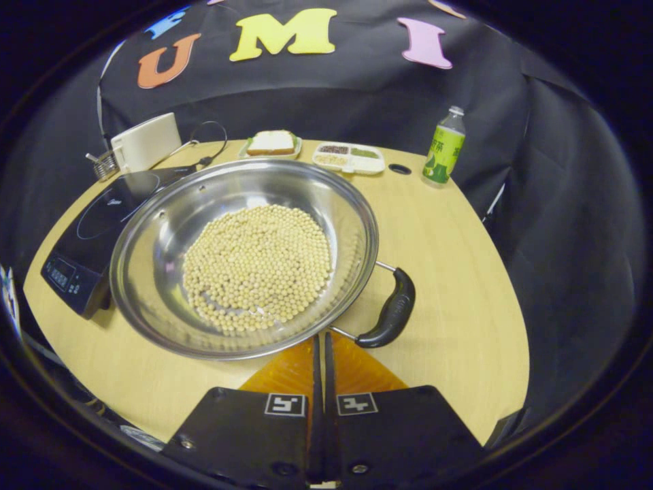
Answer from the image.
Tell me which of pixel column 432, row 212 and the sandwich @ column 270, row 143 is more distant from the lens. Answer: sandwich @ column 270, row 143
camera to pixel column 295, row 141 distance pls
Measure in inches. No need to be exact. Answer: 20
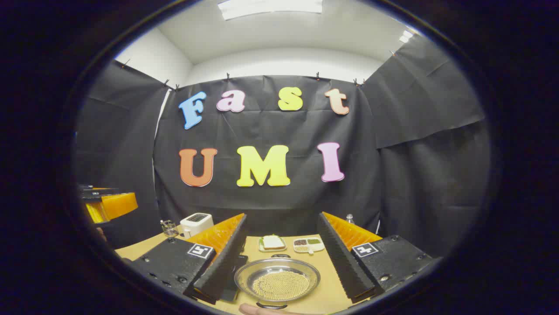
Tell me which of the sandwich plate @ column 272, row 243 and pixel column 265, row 114 is more distant from the lens. Answer: pixel column 265, row 114
camera to the divided spice dish @ column 308, row 243 distance pls
Measure in inches. No need to be exact. Answer: 24
